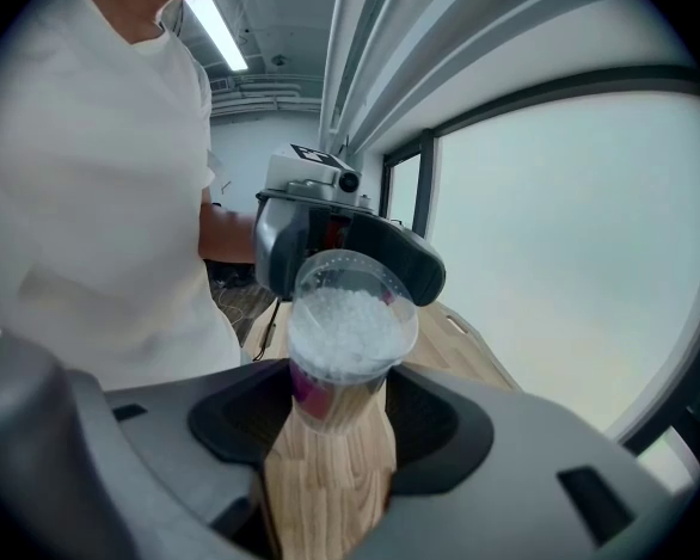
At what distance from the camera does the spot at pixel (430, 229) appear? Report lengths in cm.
136.8 centimetres
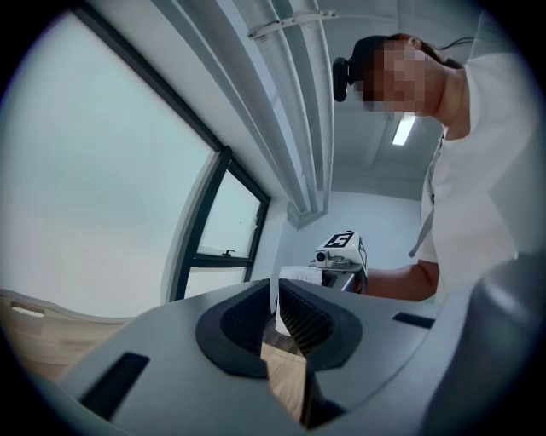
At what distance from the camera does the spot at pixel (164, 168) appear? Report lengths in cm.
60.6 centimetres
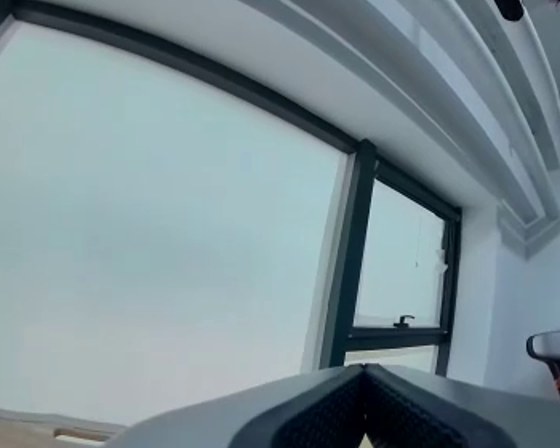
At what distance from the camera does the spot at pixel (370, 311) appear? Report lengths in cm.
104.6 centimetres
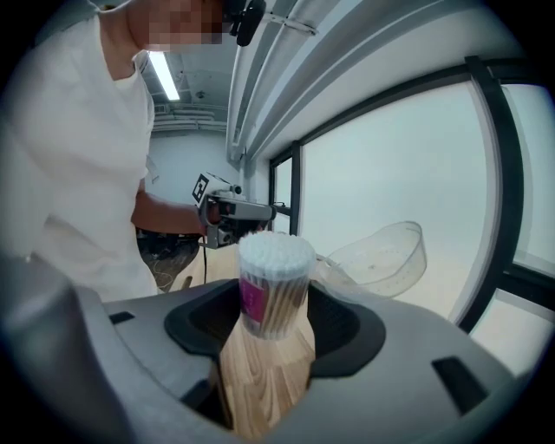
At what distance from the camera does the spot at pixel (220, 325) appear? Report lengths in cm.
6.3 centimetres
